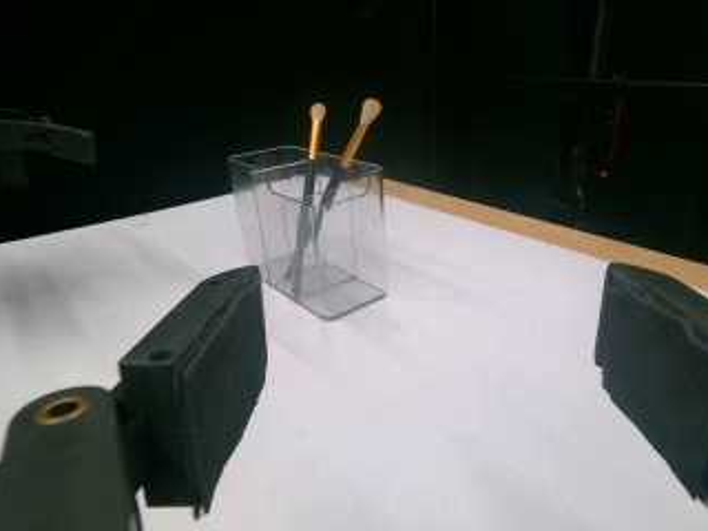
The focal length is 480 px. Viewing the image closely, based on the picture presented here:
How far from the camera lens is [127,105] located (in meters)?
1.055

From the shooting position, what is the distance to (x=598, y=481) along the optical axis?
20.6 centimetres

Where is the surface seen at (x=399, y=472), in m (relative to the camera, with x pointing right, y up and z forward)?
(0.021, -0.096, 0.221)

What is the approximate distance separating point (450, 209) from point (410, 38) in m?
1.045

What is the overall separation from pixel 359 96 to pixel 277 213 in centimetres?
125.6

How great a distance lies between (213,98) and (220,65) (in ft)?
0.262

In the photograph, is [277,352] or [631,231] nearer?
[277,352]

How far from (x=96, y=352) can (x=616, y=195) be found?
6.740ft

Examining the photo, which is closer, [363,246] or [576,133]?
[363,246]

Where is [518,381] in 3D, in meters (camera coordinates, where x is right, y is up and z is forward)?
(0.095, -0.067, 0.271)

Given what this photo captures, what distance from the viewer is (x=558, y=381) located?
268mm

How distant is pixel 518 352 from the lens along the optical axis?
0.296 meters

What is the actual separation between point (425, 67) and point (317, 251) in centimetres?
136.0

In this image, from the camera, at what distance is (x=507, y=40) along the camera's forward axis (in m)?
1.438

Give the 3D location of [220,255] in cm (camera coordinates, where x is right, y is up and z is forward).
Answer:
(-12.6, 0.9, 46.7)

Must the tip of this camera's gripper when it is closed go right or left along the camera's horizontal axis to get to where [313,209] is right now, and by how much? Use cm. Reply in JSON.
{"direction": "left", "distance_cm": 4.3}

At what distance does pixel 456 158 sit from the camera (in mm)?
1635

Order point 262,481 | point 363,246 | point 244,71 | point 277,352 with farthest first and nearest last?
point 244,71 → point 363,246 → point 277,352 → point 262,481

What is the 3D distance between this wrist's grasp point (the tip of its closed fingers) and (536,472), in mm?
150

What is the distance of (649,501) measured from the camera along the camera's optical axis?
19.4 cm

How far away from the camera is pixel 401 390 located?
27.3 cm

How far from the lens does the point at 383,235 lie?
35.0cm

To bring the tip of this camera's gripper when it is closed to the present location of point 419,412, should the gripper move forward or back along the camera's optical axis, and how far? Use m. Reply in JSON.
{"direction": "forward", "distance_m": 0.144}

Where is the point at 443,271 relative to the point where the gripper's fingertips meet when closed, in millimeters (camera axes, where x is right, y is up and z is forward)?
(60, 2, 297)

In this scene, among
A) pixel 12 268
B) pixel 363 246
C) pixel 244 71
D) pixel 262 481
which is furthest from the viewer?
pixel 244 71

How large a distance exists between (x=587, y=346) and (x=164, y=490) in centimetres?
28.7

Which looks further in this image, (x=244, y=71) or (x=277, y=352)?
(x=244, y=71)
